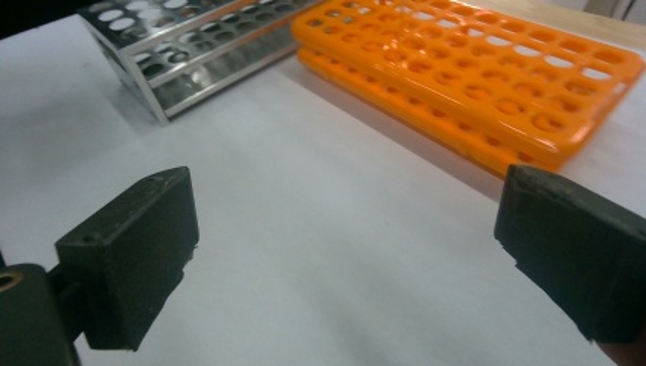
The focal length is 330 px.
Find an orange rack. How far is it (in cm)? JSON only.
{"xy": [486, 84], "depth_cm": 21.7}
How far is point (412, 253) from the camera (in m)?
0.199
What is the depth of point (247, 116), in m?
0.291
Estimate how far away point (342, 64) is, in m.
0.292
